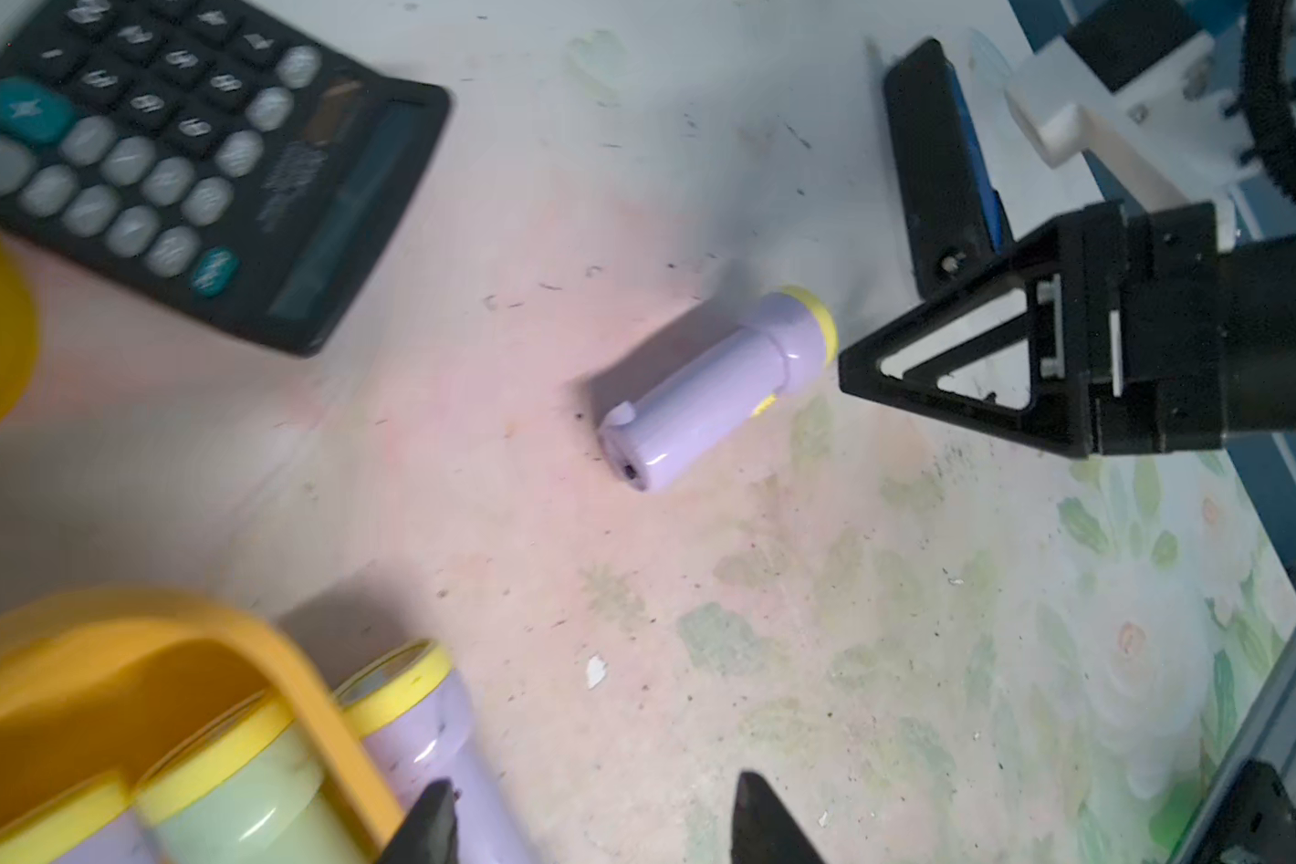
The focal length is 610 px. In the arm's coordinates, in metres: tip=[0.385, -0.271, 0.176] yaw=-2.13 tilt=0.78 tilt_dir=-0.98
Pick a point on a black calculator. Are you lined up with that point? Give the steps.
Black calculator: at (172, 140)
Spot straight below the gripper: (455, 678)
Offset right in the picture ≈ -0.105 m
Offset up in the picture ≈ 0.171 m
Picture right, in the arm's axes = (cos(yaw), sin(yaw)) = (cos(-2.13), sin(-2.13)) = (-0.531, -0.848)
Picture up, in the arm's axes = (-sin(yaw), cos(yaw)) = (0.848, -0.531)
Move = offset right × picture right + offset up × picture up = -0.105 × (-0.531, -0.848) + 0.171 × (0.848, -0.531) = (0.201, -0.002) m
Target = tip + move = (0.385, -0.271) + (0.201, -0.002) = (0.586, -0.273) m
Length of the move = √(0.201² + (-0.002)²) = 0.201 m
Lined up (within 0.02 m)? 0.201 ≥ 0.02, so no
